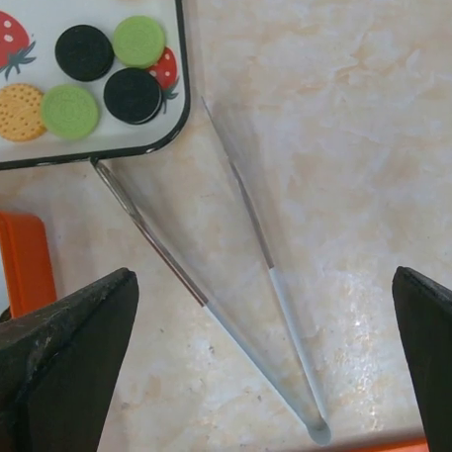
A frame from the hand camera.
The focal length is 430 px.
Input: If the orange cookie near column 15, row 105 drifted to the right in the image, would it gain clearance from the green cookie near column 137, row 36?
Output: no
Input: In an upside-down mirrored copy of this picture, flipped only top to bottom, which half holds the orange cookie near column 15, row 105: right or left?
Output: left
Input: Which of the green cookie near column 137, row 36 or the orange cookie near column 15, row 105 survives longer if the picture is cropped downward from its top?
Output: the orange cookie
